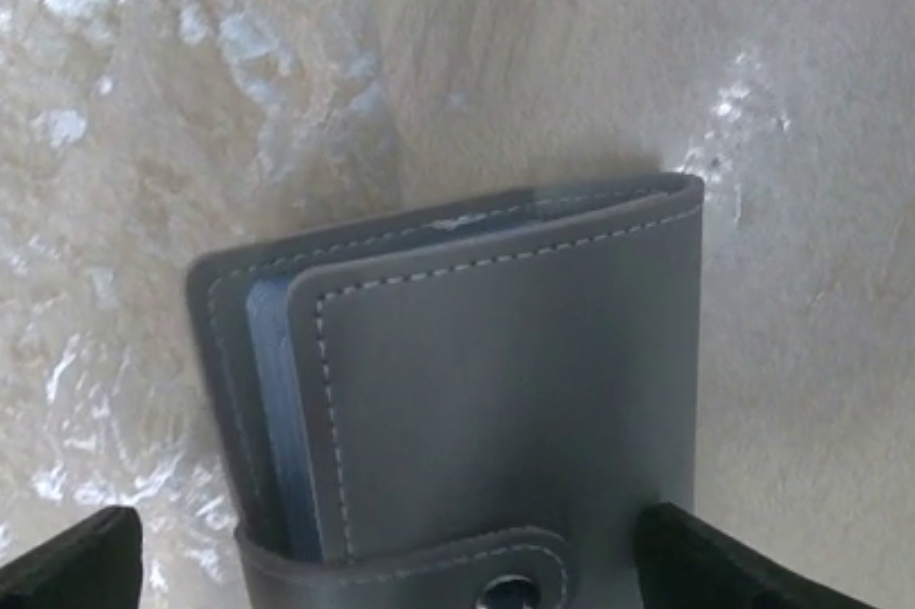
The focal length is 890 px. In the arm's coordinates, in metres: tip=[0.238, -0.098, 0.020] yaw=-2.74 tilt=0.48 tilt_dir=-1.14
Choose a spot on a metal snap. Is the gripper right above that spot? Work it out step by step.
Metal snap: at (506, 605)
Going straight down, the gripper lands at: (386, 525)
Gap right in the image ≈ 0.018 m
Gap up in the image ≈ -0.003 m
Image right, in the arm's axes = (cos(yaw), sin(yaw)) = (cos(-2.74), sin(-2.74)) = (-0.920, -0.391)
Image up, in the arm's axes = (-sin(yaw), cos(yaw)) = (0.391, -0.920)
Move = gap right × image right + gap up × image up = 0.018 × (-0.920, -0.391) + (-0.003) × (0.391, -0.920) = (-0.018, -0.004) m
Goal = tip + move = (0.238, -0.098) + (-0.018, -0.004) = (0.220, -0.102) m
Length of the move = √((-0.018)² + (-0.004)²) = 0.018 m
Lined up (within 0.02 m)? 0.018 < 0.02, so yes
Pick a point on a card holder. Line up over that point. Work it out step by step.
Card holder: at (451, 390)
Going straight down, the gripper lands at: (386, 525)
Gap right in the image ≈ 0.010 m
Gap up in the image ≈ 0.031 m
Image right, in the arm's axes = (cos(yaw), sin(yaw)) = (cos(-2.74), sin(-2.74)) = (-0.920, -0.391)
Image up, in the arm's axes = (-sin(yaw), cos(yaw)) = (0.391, -0.920)
Move = gap right × image right + gap up × image up = 0.010 × (-0.920, -0.391) + 0.031 × (0.391, -0.920) = (0.003, -0.032) m
Goal = tip + move = (0.238, -0.098) + (0.003, -0.032) = (0.241, -0.130) m
Length of the move = √(0.003² + (-0.032)²) = 0.032 m
Lined up to begin with (within 0.02 m)? 0.032 ≥ 0.02, so no
